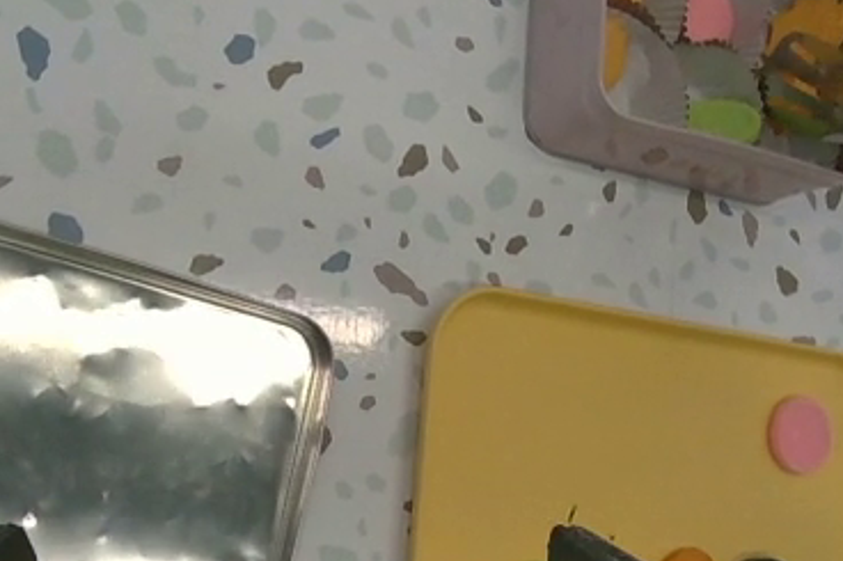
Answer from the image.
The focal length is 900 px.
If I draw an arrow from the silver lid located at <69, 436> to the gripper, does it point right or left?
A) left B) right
B
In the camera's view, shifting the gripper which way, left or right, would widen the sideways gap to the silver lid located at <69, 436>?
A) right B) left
A
